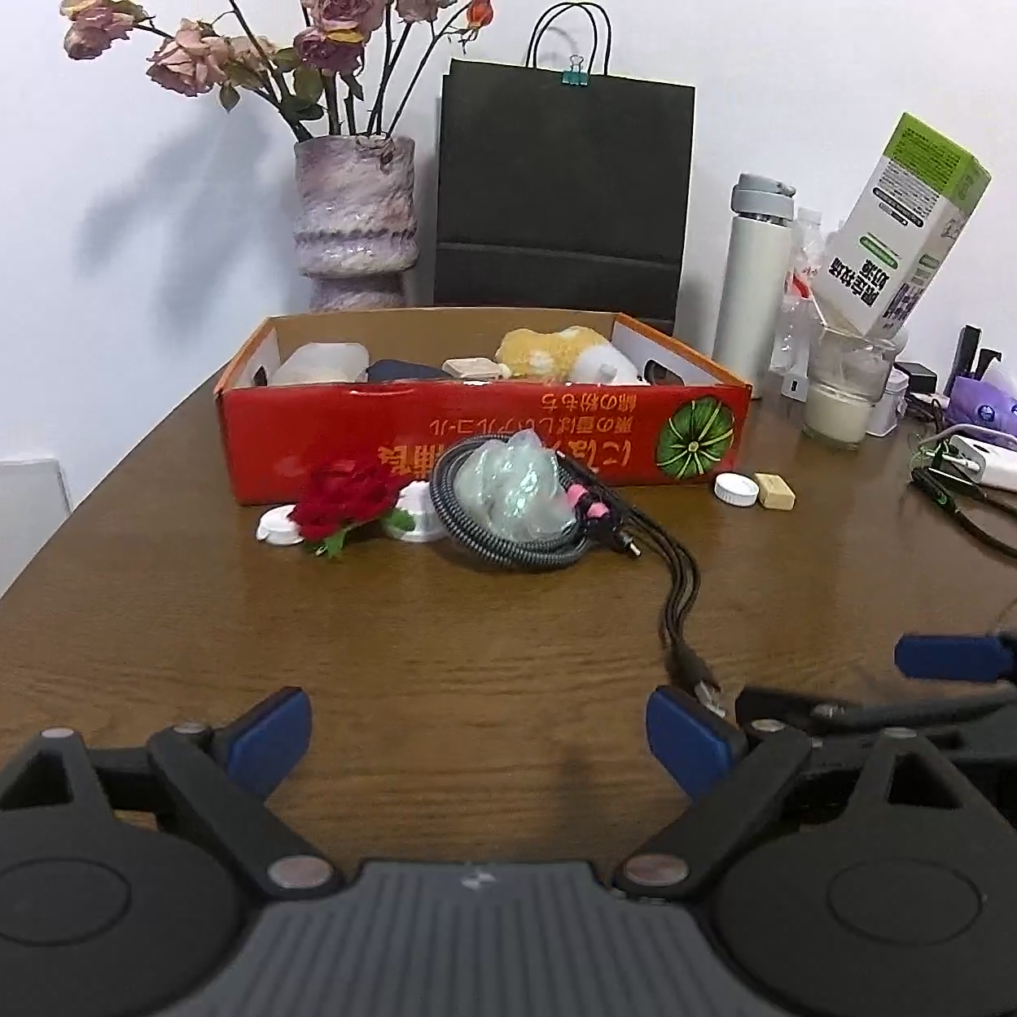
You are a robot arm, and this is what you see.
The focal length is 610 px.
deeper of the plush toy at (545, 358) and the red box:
the plush toy
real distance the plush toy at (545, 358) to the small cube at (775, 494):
224 millimetres
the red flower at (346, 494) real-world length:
57 millimetres
